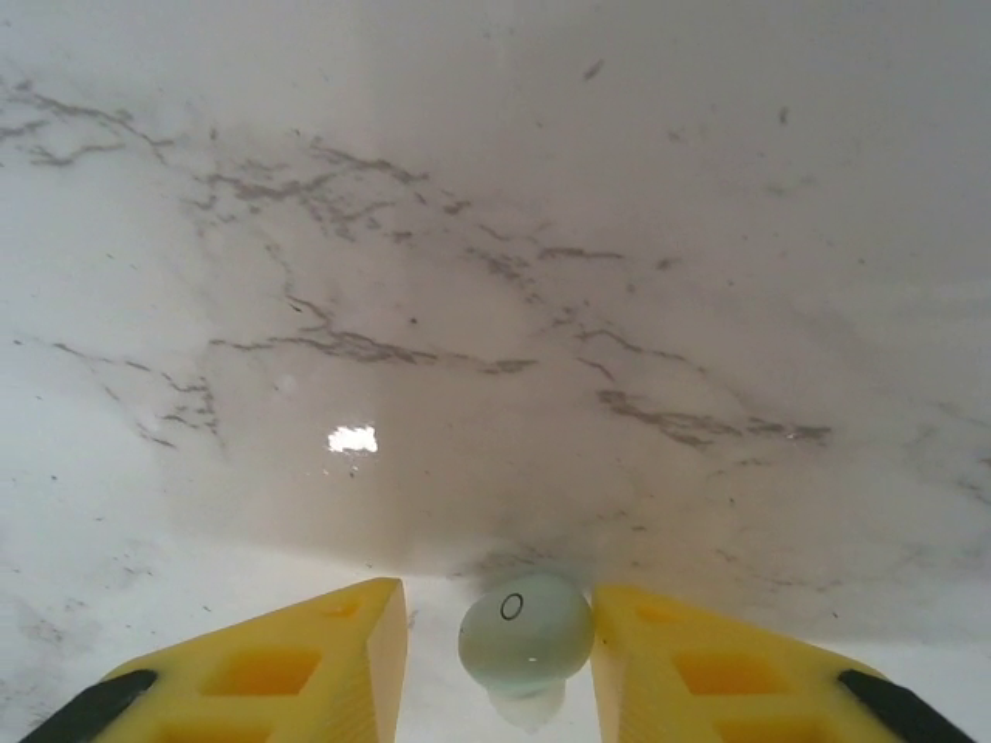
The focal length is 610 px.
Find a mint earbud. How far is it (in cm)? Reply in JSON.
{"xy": [527, 632], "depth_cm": 8.7}
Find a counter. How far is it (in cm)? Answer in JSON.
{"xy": [465, 310], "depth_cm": 8.1}
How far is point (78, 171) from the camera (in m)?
0.08
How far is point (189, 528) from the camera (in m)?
0.11
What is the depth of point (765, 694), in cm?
6.5
